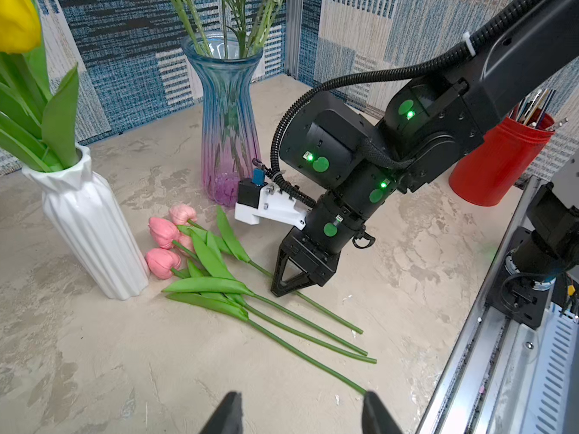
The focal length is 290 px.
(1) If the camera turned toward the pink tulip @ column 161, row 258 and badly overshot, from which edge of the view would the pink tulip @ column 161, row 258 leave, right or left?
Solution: right
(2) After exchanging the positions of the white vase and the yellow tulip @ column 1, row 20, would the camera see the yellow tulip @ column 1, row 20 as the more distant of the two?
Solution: yes
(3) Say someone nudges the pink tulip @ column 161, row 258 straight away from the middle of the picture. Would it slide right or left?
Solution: left
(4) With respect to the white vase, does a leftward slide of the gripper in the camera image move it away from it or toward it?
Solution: toward it
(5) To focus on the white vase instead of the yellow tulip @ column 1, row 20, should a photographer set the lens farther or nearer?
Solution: farther
